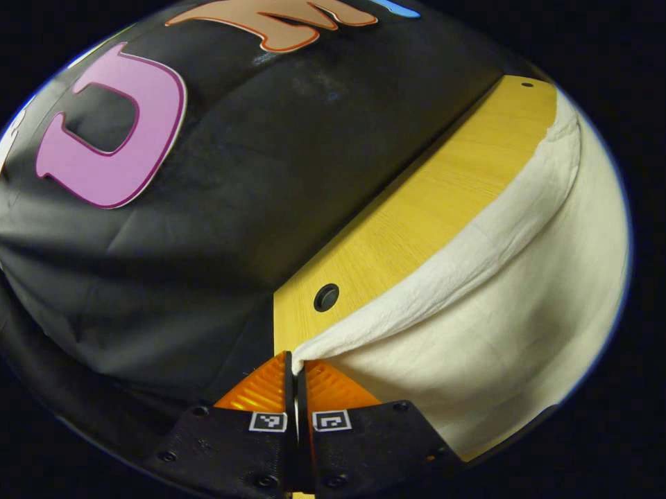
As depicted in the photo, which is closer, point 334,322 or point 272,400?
point 272,400

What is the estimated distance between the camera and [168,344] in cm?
33.4

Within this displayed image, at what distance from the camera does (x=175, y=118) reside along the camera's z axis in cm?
18.8

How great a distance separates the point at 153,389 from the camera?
12.04 inches

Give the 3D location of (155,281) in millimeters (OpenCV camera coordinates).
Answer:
(-310, 65, 297)

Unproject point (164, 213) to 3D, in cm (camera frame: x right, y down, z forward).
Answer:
(-24.8, -6.3, 25.7)

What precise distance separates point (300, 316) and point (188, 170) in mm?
319

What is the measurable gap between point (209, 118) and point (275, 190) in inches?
6.21

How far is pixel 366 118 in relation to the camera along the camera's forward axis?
28.9 cm

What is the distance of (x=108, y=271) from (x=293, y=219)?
36.1 centimetres

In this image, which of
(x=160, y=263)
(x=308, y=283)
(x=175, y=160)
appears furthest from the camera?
(x=308, y=283)

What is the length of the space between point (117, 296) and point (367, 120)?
568 millimetres

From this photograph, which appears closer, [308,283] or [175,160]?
[175,160]

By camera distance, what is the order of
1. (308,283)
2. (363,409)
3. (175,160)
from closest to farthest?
(363,409) < (175,160) < (308,283)

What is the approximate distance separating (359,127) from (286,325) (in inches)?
15.74

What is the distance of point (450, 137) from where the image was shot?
1.160 feet

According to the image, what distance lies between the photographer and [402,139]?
1.101 ft

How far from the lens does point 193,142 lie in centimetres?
22.1

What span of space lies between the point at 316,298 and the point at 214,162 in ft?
0.952

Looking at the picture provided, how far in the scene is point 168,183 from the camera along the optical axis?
23.7cm

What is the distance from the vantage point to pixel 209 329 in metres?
0.384

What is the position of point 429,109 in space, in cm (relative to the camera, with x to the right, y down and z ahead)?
(19.4, -29.0, 30.6)
